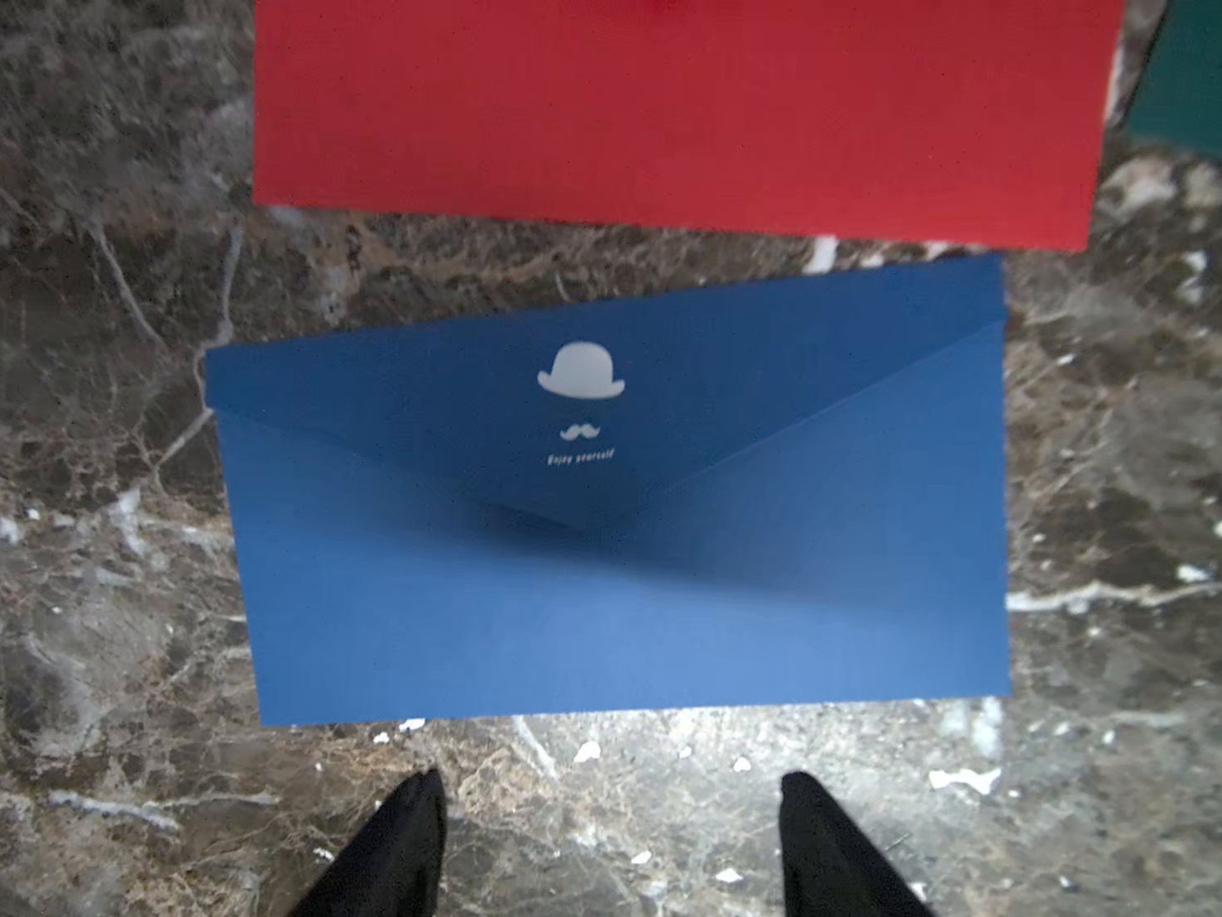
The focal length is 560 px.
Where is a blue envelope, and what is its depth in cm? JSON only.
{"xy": [617, 585], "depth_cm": 16.0}
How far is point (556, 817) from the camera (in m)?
0.171
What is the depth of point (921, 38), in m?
0.137
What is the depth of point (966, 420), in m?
0.145
